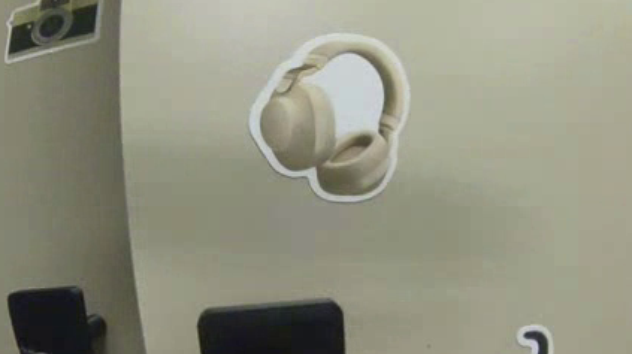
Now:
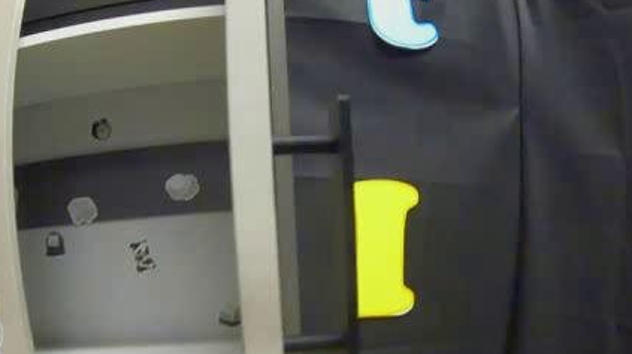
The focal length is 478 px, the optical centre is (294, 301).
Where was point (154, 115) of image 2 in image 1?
hidden
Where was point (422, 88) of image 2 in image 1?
hidden
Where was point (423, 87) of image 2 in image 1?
hidden
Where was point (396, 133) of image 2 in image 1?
hidden
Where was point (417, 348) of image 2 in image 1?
out of view
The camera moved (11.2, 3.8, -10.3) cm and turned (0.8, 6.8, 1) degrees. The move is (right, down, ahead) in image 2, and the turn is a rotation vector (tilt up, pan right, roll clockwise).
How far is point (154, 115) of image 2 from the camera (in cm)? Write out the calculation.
Match in image 1: hidden, so can't triangulate
Depth by eye ≈ 62.3 cm
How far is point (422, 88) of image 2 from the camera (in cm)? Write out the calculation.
Match in image 1: hidden, so can't triangulate
Depth by eye ≈ 74.9 cm
